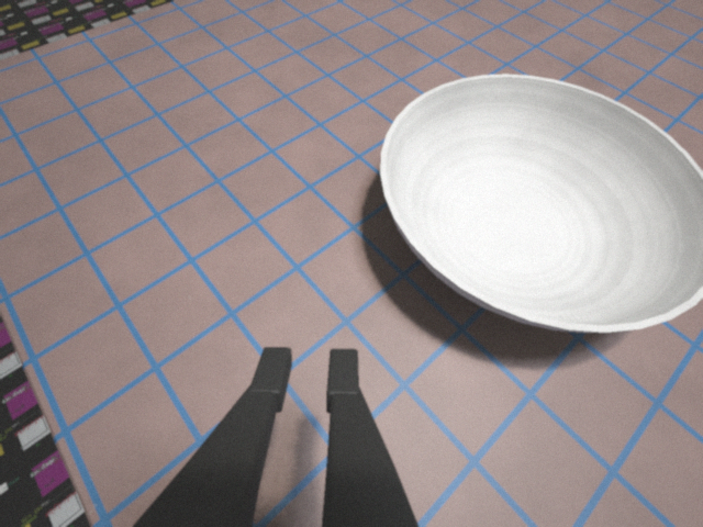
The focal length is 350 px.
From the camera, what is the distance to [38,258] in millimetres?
223

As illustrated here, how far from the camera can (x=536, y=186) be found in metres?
0.26

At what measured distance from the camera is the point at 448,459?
0.567ft

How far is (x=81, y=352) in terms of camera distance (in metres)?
0.20

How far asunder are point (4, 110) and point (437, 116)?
13.68 inches

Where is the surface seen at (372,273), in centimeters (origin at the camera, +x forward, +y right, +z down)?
(22.3, 1.3, 0.7)

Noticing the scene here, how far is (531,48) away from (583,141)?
0.17 meters

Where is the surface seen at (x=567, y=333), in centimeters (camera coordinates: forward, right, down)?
(20.6, 12.5, 4.1)

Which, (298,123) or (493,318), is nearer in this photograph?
(493,318)

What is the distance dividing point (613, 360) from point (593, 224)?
0.09 meters

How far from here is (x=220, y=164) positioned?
0.874ft

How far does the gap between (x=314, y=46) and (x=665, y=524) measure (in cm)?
41.9

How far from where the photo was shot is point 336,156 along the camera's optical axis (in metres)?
0.27

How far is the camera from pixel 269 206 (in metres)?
0.25

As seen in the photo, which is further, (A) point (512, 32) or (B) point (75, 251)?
(A) point (512, 32)

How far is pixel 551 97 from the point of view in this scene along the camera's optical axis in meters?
0.24

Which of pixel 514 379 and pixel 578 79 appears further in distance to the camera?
pixel 578 79
